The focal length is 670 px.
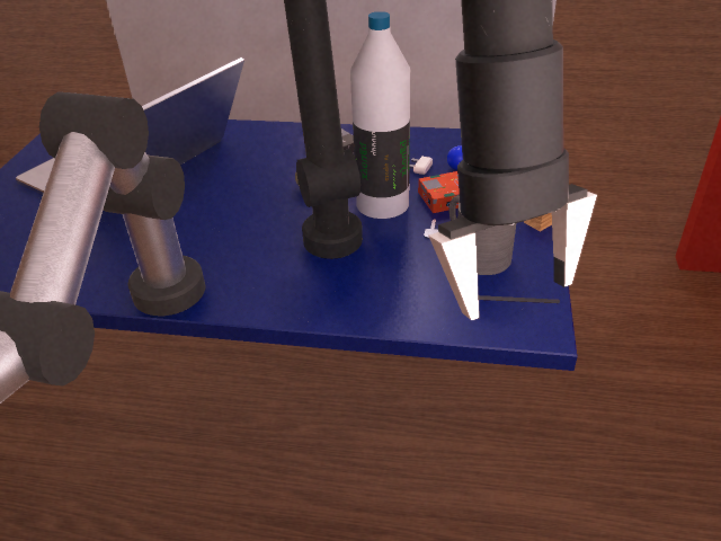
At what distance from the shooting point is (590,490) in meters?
1.58

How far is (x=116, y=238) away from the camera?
1077mm

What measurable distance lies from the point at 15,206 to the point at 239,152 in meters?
0.40

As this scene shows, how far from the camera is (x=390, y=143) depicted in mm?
1010

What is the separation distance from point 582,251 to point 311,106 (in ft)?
5.31

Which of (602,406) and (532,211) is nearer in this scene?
(532,211)

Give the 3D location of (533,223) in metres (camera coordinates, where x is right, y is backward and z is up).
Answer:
(0.271, -1.053, 0.073)

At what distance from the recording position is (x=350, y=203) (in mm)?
1131

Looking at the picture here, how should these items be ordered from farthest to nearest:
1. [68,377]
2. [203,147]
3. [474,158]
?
[203,147] > [68,377] > [474,158]

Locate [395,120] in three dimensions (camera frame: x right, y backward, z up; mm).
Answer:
(52, -989, 221)

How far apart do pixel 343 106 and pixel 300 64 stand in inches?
32.39

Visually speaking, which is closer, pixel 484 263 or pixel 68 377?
pixel 68 377

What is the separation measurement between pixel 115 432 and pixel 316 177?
1152mm

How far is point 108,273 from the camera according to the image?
100.7 centimetres

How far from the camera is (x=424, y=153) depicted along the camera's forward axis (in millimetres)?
1253

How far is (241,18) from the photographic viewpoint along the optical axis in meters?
1.58

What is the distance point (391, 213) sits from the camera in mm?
1089
